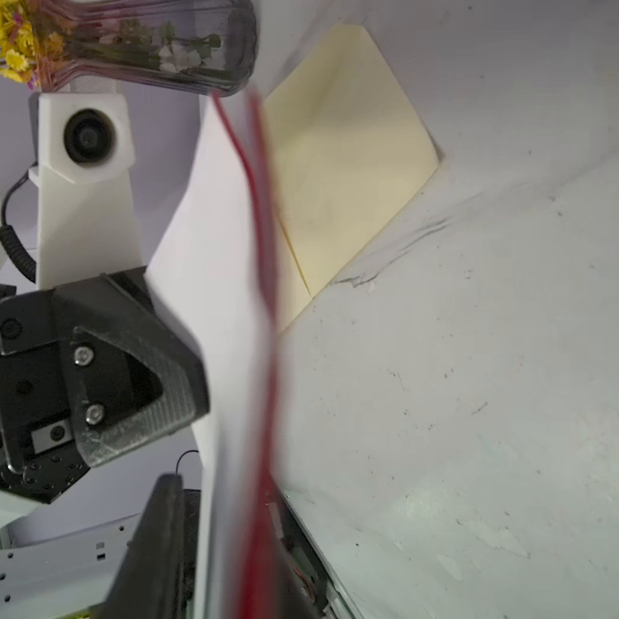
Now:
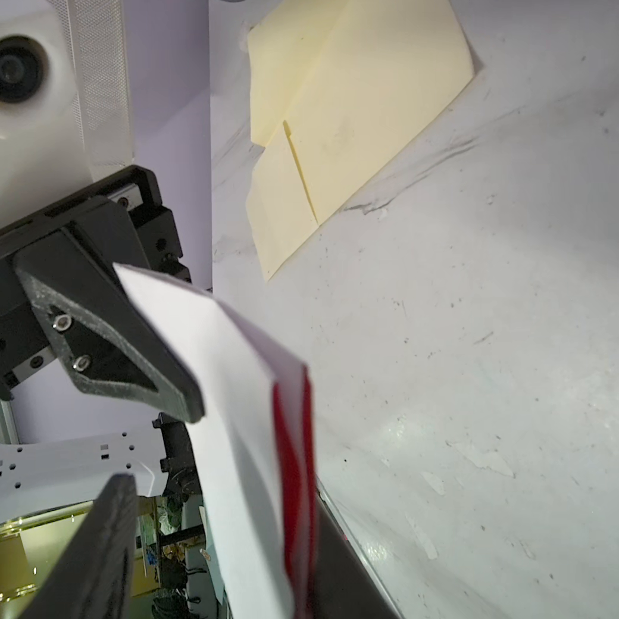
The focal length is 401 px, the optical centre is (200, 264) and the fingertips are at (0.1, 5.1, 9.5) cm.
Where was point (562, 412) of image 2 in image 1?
[565, 484]
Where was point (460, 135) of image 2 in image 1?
[433, 215]
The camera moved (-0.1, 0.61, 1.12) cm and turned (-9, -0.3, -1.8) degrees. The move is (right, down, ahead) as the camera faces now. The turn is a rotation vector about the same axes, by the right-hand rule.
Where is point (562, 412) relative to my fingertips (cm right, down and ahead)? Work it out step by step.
In image 1: (565, 484)
Lens distortion: small, but non-square pixels can throw off triangulation
Depth ≈ 17.8 cm
Right of the camera ≈ 16.1 cm
Down from the camera ≈ 6.1 cm
Offset = (right, down, depth) − fingertips = (16.1, 6.1, 17.8) − (0.1, 5.1, 9.5) = (16.0, 1.0, 8.3) cm
Would the fingertips close on that exact spot? no
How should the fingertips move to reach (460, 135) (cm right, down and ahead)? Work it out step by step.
In image 1: (433, 215)
Lens distortion: small, but non-square pixels can throw off triangulation
Depth ≈ 21.0 cm
Right of the camera ≈ 13.6 cm
Down from the camera ≈ -6.3 cm
Offset = (right, down, depth) − fingertips = (13.6, -6.3, 21.0) − (0.1, 5.1, 9.5) = (13.5, -11.4, 11.5) cm
Would the fingertips close on that exact spot? no
